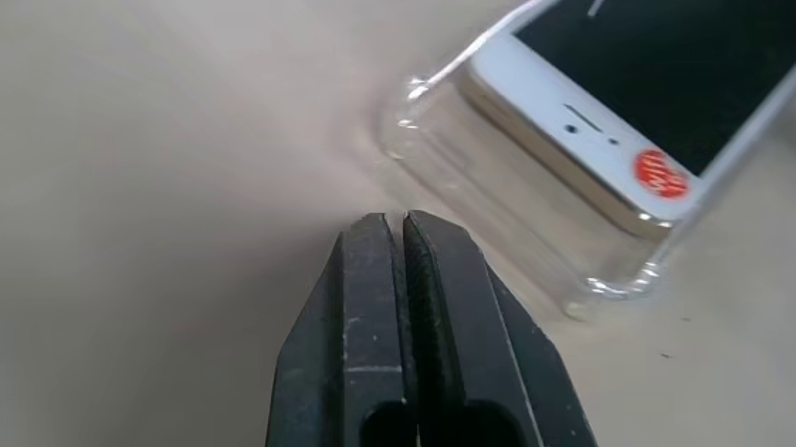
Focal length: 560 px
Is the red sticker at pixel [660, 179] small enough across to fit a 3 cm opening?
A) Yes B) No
A
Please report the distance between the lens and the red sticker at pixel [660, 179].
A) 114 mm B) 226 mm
A
